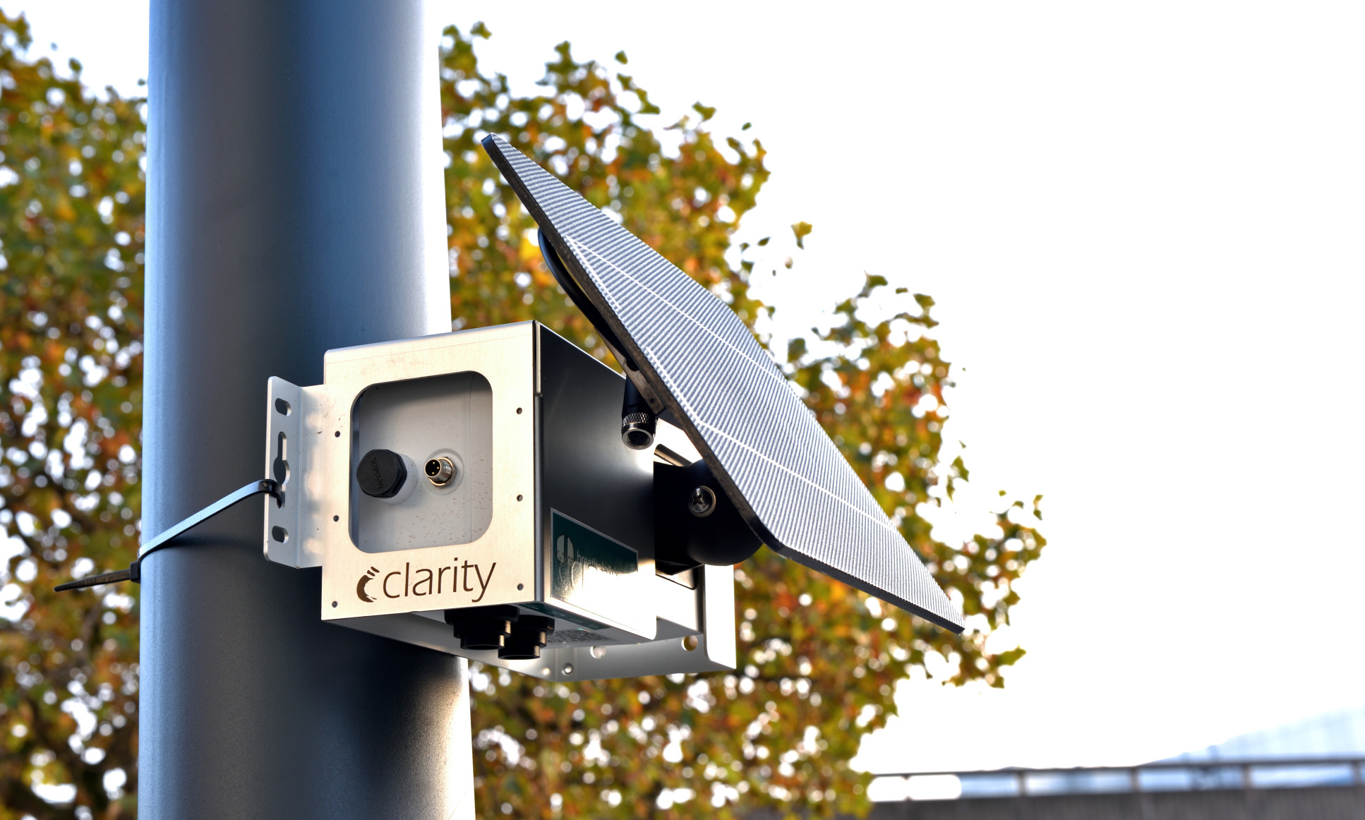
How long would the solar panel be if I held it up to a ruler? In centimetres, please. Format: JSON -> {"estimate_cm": 32.8}
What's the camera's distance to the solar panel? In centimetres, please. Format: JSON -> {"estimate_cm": 95.4}
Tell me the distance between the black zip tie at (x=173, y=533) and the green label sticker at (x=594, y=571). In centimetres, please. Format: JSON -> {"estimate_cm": 19.9}
